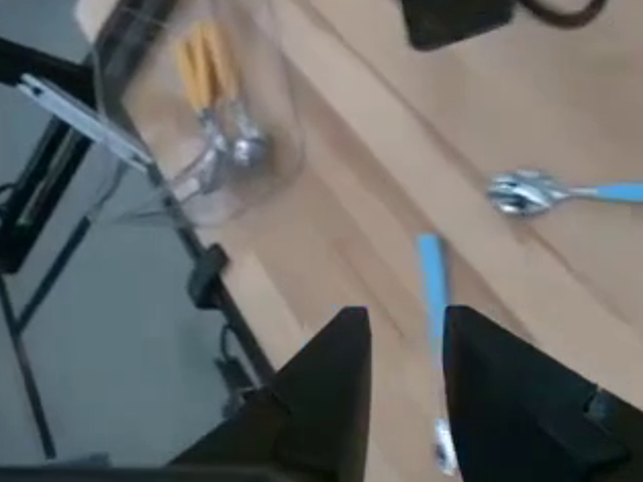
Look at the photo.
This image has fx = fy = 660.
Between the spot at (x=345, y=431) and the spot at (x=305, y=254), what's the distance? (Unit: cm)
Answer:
Approx. 47.3 centimetres
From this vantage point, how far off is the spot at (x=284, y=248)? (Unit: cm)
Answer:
Approx. 55.6 centimetres
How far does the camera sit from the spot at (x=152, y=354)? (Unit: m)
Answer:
Approx. 2.036 metres
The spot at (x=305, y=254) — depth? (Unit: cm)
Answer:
Approx. 54.0 centimetres
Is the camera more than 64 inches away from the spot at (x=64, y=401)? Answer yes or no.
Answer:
Yes
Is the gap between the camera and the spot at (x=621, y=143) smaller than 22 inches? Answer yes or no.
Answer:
Yes
